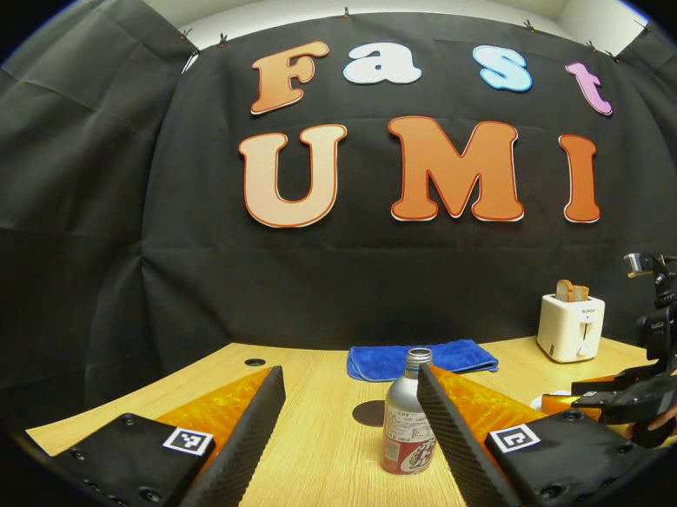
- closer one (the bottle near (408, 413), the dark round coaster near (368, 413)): The bottle
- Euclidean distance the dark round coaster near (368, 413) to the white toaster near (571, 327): 52.5 centimeters
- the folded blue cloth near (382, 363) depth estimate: 58.7 centimeters
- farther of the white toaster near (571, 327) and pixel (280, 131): Pixel (280, 131)
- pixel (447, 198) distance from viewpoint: 68.4 centimeters
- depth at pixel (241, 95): 78.0 centimeters
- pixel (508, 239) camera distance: 66.4 centimeters
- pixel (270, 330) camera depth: 75.2 centimeters
